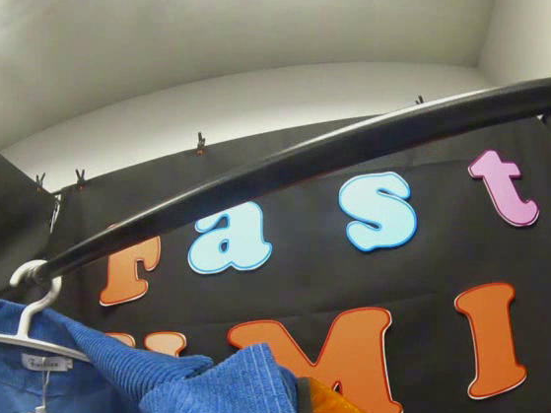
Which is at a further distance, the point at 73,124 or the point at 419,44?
the point at 73,124

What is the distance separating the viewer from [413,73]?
1846 millimetres

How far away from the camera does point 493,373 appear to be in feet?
1.612

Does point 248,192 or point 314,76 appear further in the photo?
point 314,76

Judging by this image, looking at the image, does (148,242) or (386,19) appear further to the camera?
(386,19)

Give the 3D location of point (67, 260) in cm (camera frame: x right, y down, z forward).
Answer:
(-17.2, 4.5, 21.8)

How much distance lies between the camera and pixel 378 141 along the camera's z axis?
0.115 m

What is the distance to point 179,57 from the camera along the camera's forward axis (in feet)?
6.180

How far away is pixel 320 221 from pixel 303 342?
35.7 centimetres

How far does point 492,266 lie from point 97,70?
251.9 cm

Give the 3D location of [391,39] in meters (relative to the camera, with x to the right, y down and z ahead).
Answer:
(0.784, -1.347, 1.819)

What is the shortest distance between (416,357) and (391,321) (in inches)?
4.38

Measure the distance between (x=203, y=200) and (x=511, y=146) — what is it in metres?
1.084

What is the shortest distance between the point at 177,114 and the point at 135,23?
808 mm

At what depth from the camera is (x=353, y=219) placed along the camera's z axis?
811 mm

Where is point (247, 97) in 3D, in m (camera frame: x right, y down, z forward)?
(-0.174, -0.790, 1.896)

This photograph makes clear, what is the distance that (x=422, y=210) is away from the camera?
0.778 m

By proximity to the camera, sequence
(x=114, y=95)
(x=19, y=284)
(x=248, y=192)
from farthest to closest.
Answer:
(x=114, y=95)
(x=19, y=284)
(x=248, y=192)

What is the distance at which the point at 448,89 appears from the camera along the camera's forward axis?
1711 mm

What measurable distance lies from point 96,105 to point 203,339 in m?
2.285

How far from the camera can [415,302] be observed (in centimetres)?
64.3

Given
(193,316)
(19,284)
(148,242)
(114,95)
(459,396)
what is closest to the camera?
(19,284)

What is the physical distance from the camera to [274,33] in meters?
1.784
